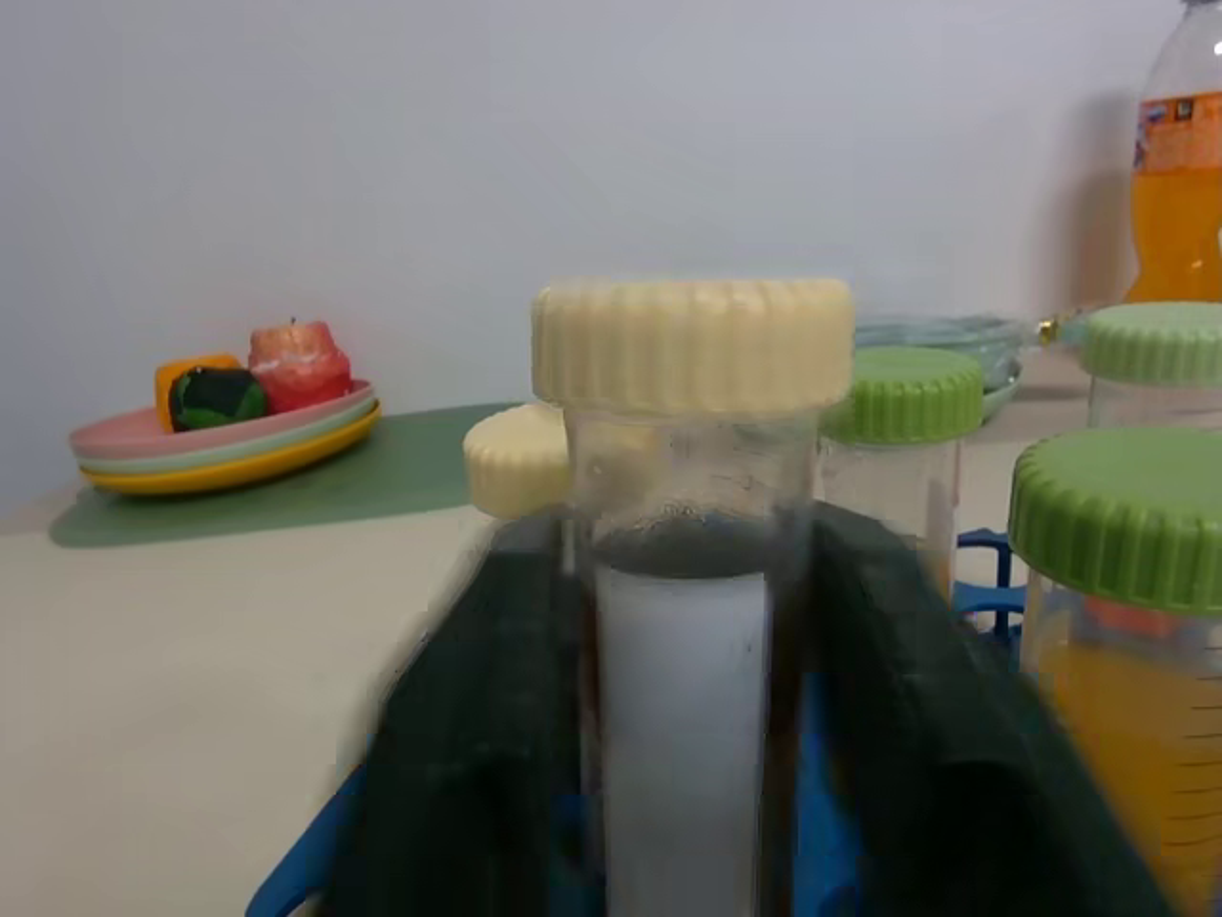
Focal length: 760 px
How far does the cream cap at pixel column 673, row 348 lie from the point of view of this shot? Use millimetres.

72

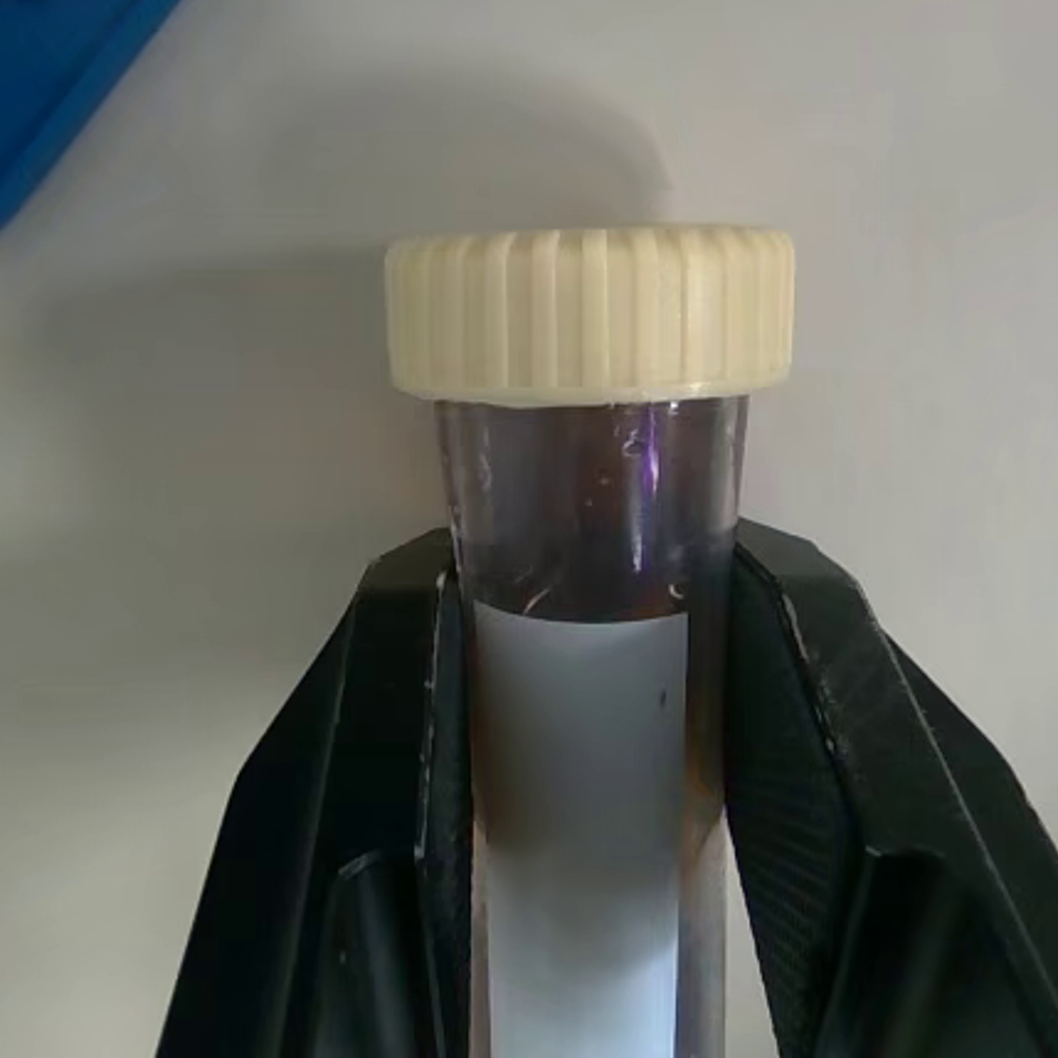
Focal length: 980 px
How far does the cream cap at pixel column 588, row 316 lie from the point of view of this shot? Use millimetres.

72

